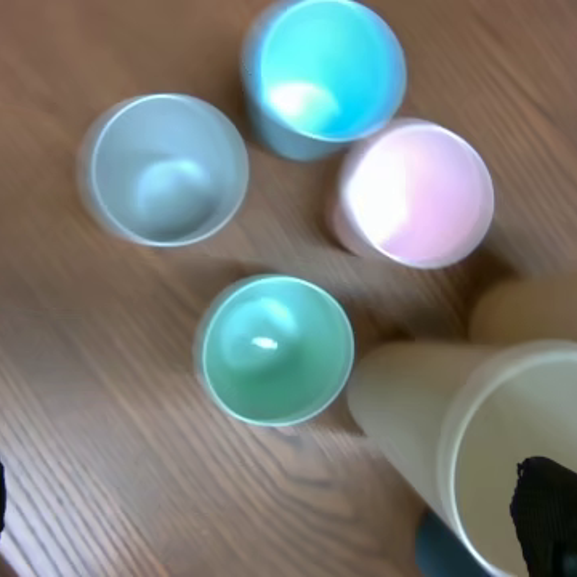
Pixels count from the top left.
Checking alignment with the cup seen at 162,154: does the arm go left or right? Left.
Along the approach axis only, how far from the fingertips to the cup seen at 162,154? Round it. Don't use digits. Ten inches.
